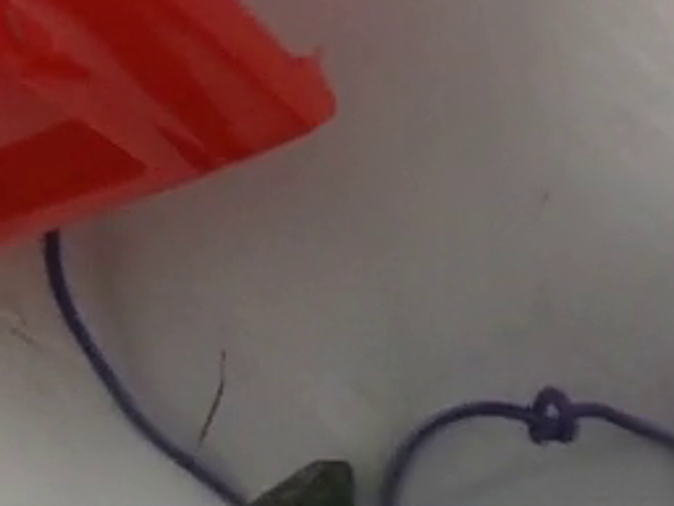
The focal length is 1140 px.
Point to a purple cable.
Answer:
(557, 418)

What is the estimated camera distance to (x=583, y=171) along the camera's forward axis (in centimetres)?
13.4

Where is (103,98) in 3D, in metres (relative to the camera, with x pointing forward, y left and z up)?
(0.097, 0.018, 0.012)

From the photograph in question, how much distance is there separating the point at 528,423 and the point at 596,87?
4.5cm

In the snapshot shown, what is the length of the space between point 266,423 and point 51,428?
0.03 meters

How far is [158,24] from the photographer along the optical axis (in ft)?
0.30

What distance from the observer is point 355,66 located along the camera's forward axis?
0.14 meters

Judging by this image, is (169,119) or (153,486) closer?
(169,119)

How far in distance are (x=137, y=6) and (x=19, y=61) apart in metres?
0.01

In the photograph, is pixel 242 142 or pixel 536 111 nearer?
pixel 242 142

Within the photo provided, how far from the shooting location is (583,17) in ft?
0.42

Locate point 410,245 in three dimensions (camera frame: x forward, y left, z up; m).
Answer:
(0.142, -0.009, 0.001)

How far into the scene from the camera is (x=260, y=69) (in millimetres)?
100

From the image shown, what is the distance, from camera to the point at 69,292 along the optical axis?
0.15 meters

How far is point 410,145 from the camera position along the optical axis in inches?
5.42

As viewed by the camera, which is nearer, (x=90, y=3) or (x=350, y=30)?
(x=90, y=3)

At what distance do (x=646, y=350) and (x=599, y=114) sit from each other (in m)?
0.03

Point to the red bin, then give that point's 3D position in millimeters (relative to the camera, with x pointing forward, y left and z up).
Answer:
[6,74], at (97, 25, 14)

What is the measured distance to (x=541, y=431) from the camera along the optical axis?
14.6 cm
